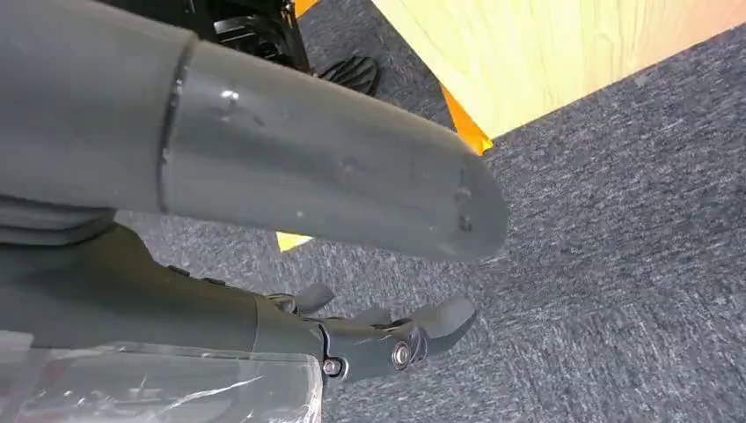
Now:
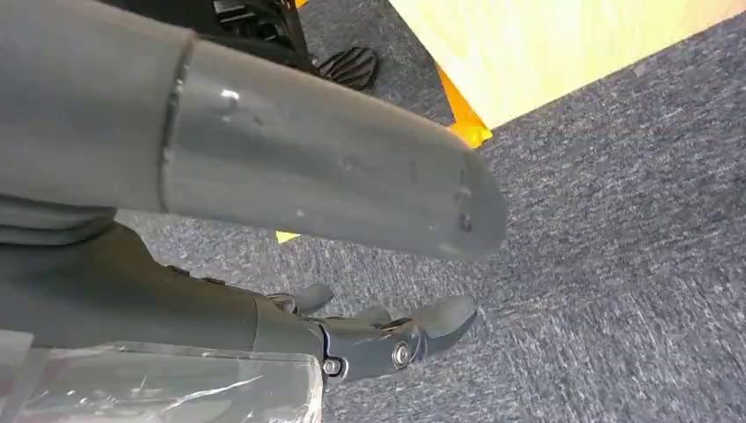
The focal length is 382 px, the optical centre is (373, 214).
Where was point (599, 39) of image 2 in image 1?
[599, 51]
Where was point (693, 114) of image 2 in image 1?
[694, 125]
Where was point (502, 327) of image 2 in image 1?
[504, 337]
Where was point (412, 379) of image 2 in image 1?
[414, 388]
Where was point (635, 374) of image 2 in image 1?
[638, 385]
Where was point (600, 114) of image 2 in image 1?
[601, 124]
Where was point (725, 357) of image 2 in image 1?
[728, 369]
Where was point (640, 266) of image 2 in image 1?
[642, 277]
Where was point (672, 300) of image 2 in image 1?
[675, 312]
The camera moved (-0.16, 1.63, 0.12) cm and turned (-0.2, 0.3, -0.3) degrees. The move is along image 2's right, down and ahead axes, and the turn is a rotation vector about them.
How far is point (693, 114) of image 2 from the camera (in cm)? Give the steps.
Match in image 1: (694, 125)
Lens distortion: small
Corrected for the turn = (694, 125) rotated by (0.2, -0.3, 0.3) degrees = (691, 126)
Parallax in y = 126 - 114 = 12 px
Pixels from centre = 126 - 214 = -88 px
Depth = (focal length * move down - pixels from centre * move ahead) / parallax = (382 * 1.63 - (-88) * 0.12) / 12 = (622.66 - (-10.56)) / 12 = 633.22 / 12 = 52.8 cm
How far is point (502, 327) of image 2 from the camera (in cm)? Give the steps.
Match in image 1: (504, 337)
Lens distortion: small
Corrected for the turn = (504, 337) rotated by (0.2, -0.3, 0.3) degrees = (501, 336)
Parallax in y = 336 - 327 = 9 px, too small to triangulate
Estimated depth ~ 63.0 cm
